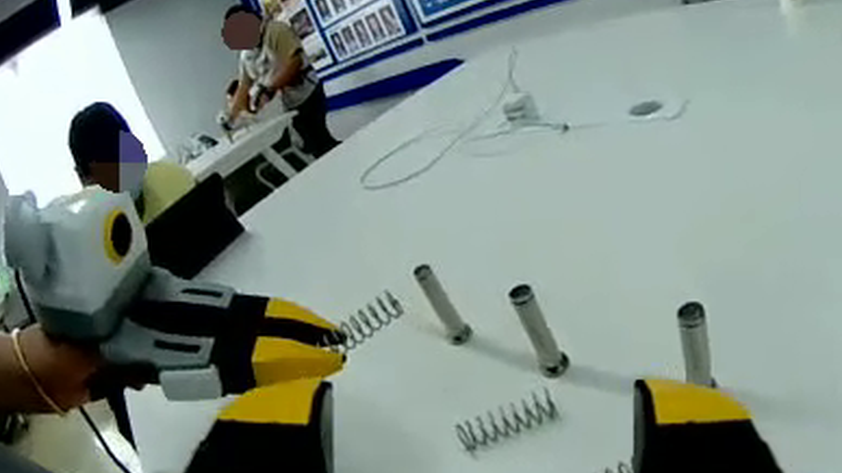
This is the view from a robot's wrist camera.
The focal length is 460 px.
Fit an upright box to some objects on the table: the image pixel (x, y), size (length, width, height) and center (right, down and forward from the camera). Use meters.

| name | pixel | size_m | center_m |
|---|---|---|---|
| metal cylindrical tube | [552, 361] | [0.014, 0.010, 0.057] | [0.061, 0.052, 0.227] |

